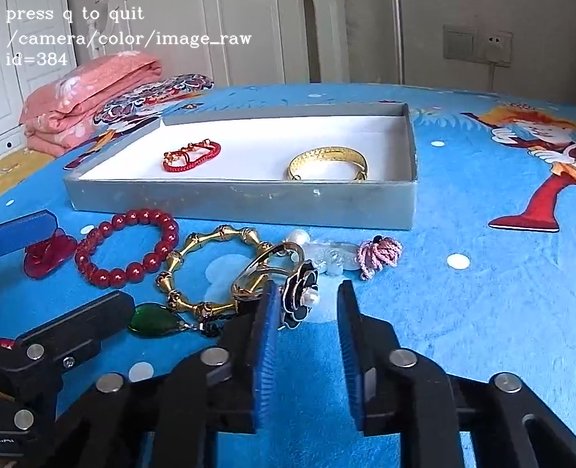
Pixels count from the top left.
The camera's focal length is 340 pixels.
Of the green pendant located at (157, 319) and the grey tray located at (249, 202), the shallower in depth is the green pendant.
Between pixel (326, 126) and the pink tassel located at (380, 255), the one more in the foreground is the pink tassel located at (380, 255).
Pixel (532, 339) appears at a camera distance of 11.9 centimeters.
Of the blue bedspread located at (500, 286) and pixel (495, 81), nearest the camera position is the blue bedspread located at (500, 286).
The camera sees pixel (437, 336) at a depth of 13.5 centimeters.
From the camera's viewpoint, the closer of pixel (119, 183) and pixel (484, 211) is pixel (484, 211).
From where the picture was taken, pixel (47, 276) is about 20.3 centimeters away.
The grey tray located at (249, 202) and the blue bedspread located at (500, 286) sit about 15.4 centimeters from each other.
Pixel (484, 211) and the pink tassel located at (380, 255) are 9.9 centimeters apart.
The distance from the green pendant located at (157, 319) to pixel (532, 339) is 17.5 centimeters.
